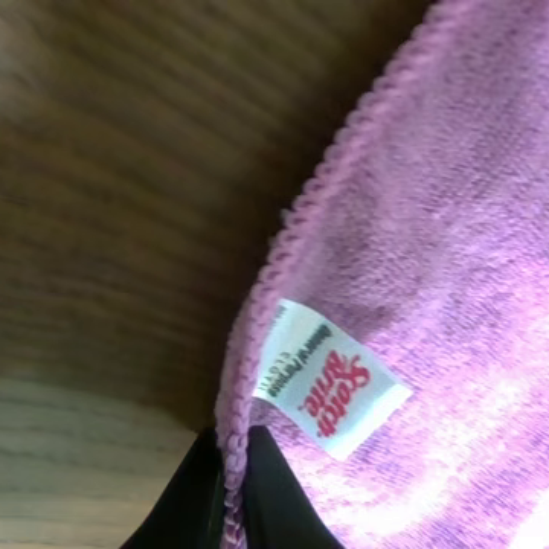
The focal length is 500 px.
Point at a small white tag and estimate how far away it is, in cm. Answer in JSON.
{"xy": [327, 382], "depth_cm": 9.2}
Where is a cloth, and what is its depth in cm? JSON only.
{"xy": [496, 238], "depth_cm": 9.4}
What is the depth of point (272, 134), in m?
0.073
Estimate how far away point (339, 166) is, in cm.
7.6
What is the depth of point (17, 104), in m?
0.059
